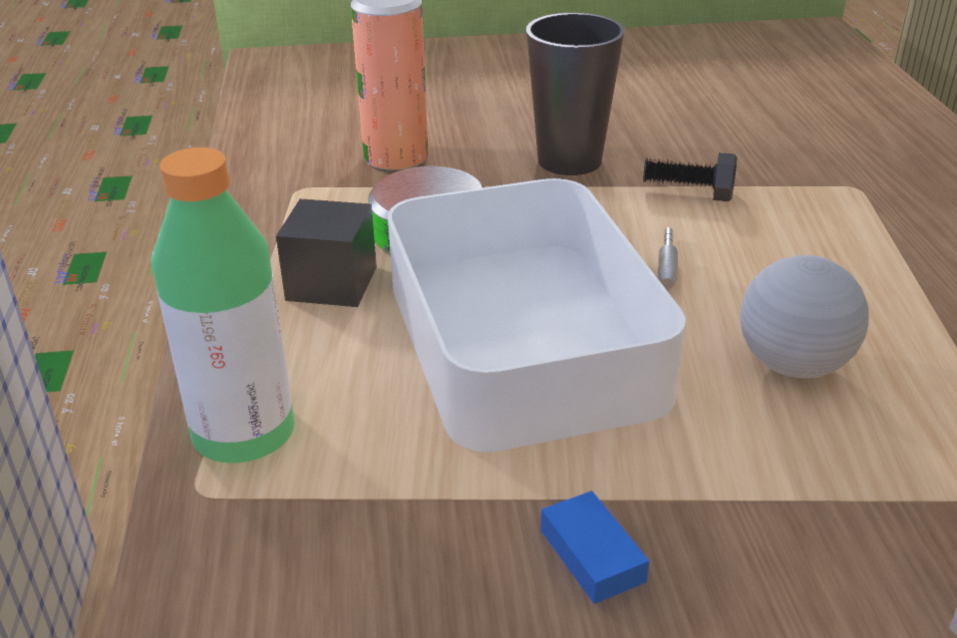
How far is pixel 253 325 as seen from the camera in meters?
0.518

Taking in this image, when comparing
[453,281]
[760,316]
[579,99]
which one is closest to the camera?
[760,316]

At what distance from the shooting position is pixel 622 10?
110.6 centimetres

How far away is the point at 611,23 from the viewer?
2.627ft

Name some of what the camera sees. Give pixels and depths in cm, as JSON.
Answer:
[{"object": "bin", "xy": [530, 307], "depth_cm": 67.1}, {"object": "bottle", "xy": [220, 313], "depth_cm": 50.4}]

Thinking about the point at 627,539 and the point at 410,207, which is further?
the point at 410,207

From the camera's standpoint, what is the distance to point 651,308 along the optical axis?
2.010 feet

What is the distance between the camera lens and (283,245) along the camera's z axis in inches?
26.03

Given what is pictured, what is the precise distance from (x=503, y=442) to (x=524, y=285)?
0.520 ft

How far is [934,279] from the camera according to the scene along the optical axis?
69.9 centimetres

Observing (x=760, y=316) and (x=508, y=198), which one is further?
(x=508, y=198)

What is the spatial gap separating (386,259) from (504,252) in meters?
0.083

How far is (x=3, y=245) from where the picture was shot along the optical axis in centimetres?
213.1

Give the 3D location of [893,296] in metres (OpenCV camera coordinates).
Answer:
(0.272, -0.015, 0.682)

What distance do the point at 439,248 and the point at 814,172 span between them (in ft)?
1.062

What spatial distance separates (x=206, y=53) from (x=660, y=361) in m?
2.710

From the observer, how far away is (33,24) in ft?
10.554

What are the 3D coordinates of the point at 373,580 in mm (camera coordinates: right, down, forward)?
(-50, 124, 493)
